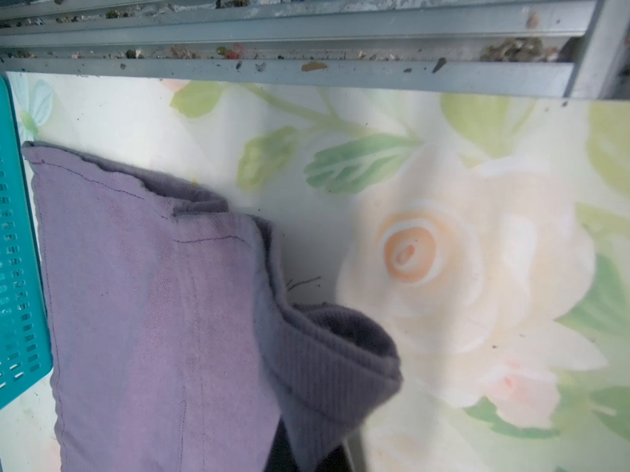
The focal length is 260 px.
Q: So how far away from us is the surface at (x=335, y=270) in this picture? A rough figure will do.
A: Roughly 5 inches
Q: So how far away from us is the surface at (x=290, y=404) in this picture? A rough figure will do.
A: Roughly 3 inches
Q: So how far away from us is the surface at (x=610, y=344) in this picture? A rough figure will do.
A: Roughly 4 inches
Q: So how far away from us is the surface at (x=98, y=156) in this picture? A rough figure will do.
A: Roughly 8 inches
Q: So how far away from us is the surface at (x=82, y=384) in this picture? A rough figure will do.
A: Roughly 10 inches
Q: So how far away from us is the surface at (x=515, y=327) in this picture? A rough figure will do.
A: Roughly 4 inches
